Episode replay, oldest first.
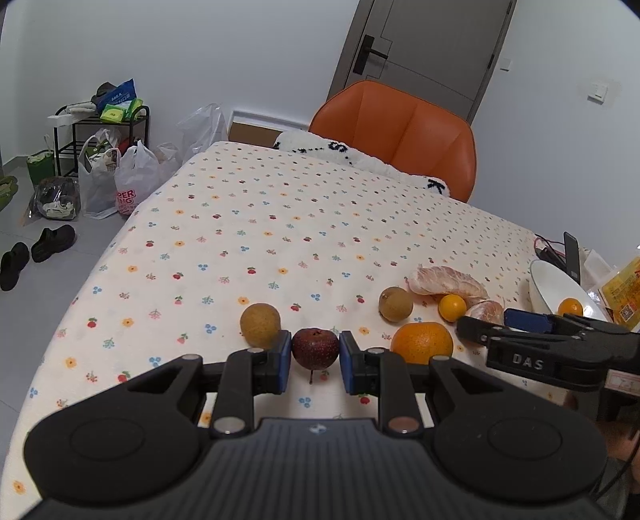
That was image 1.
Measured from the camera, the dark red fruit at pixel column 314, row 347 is 5.7 in away.
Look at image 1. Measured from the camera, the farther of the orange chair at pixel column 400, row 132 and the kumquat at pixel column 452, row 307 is the orange chair.
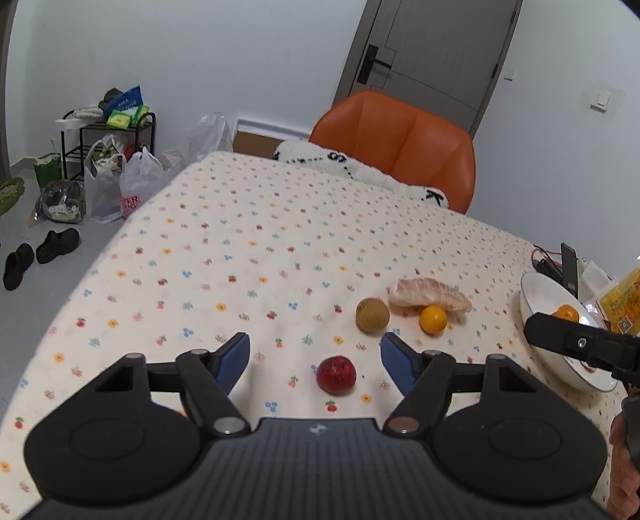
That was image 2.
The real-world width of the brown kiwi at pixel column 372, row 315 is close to 1.1 in.
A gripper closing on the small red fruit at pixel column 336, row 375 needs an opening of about 1.0 in.
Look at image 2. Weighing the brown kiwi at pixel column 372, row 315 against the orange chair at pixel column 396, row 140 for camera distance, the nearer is the brown kiwi.
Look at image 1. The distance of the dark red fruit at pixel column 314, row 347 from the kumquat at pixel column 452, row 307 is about 5.9 in.
